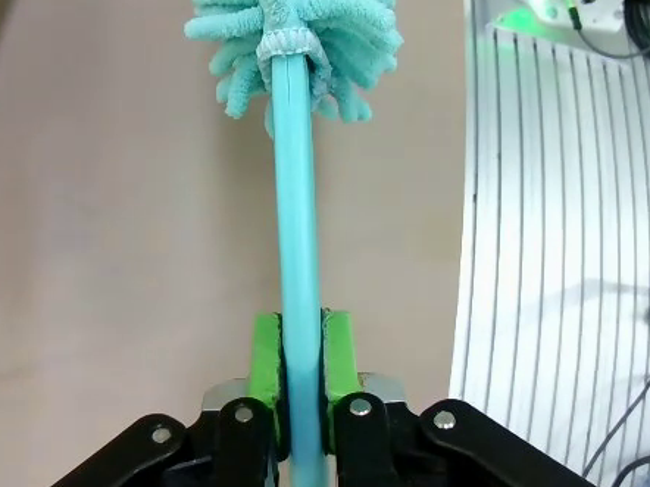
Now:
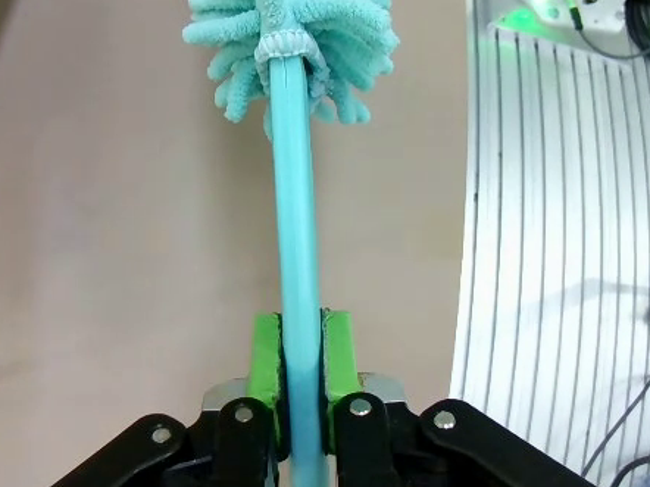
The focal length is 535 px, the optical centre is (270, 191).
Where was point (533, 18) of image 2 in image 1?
[531, 18]
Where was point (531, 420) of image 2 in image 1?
[531, 420]
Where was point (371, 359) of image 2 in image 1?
[371, 359]
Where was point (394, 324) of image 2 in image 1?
[394, 326]
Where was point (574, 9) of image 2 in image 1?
[572, 9]
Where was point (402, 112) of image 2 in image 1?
[400, 113]
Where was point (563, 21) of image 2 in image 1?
[562, 20]
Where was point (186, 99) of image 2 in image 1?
[184, 102]
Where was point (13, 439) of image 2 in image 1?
[14, 442]
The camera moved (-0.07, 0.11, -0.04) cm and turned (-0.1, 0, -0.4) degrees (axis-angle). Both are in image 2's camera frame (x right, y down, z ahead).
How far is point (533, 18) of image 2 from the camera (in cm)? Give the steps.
In image 1: (531, 18)
Lens distortion: too large to triangulate
Depth by eye ≈ 62.9 cm
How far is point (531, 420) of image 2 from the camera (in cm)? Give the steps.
In image 1: (531, 420)
Lens distortion: too large to triangulate
Depth by eye ≈ 50.2 cm
